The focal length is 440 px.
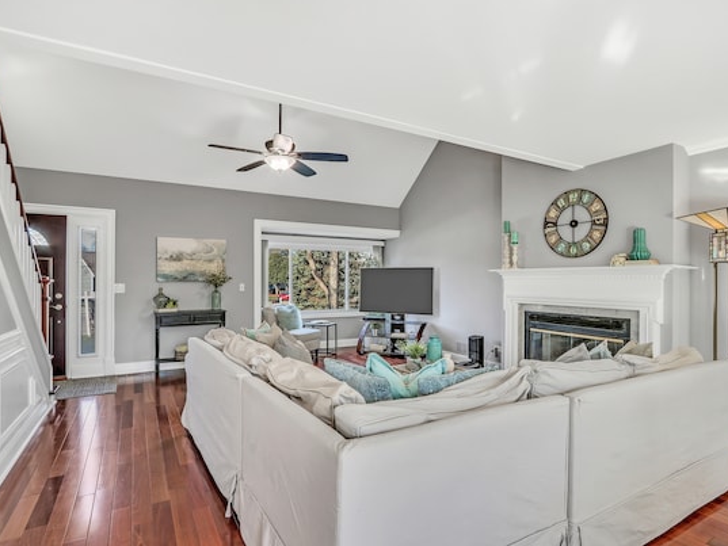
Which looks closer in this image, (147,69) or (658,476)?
(658,476)

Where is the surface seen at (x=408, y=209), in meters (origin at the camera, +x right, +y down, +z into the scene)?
(0.74, -1.04, 7.11)

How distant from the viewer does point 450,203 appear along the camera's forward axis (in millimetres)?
6149

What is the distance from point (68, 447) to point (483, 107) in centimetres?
370

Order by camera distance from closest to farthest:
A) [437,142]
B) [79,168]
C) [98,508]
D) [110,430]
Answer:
1. [98,508]
2. [110,430]
3. [79,168]
4. [437,142]

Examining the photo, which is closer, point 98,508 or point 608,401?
point 608,401

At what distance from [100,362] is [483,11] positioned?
5518 mm

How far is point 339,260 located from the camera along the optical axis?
25.5ft

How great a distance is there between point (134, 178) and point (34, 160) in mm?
983

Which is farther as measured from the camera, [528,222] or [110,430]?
[528,222]

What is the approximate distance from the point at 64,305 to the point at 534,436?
558cm

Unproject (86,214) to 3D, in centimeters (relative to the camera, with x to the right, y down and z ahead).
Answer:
(-329, -69, 529)

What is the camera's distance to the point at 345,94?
107 inches

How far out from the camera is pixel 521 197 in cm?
482

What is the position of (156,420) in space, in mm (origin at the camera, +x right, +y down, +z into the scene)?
(-1714, 1226, 3685)

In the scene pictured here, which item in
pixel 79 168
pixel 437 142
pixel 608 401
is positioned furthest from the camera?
pixel 437 142

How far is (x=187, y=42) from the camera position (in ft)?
7.06

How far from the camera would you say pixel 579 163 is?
410 centimetres

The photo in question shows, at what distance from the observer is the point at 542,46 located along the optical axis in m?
2.17

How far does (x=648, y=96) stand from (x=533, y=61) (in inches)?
37.1

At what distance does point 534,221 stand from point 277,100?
3.09 metres

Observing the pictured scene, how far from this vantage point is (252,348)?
251 cm

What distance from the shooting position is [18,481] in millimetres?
2632
